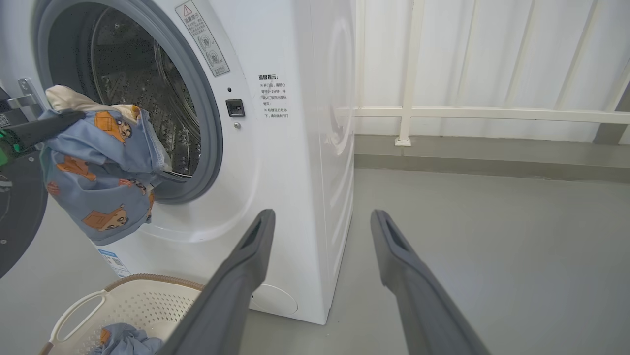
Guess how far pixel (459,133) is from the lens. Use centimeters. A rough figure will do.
115 cm

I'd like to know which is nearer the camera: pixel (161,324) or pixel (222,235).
pixel (222,235)

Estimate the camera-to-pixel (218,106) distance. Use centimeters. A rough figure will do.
30 cm

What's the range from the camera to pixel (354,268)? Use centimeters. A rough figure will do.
62 cm

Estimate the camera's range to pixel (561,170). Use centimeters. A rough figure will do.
89 cm

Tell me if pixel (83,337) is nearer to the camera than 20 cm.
no

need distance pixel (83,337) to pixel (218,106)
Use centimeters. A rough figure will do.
50 cm

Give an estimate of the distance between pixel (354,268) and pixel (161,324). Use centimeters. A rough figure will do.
46 cm

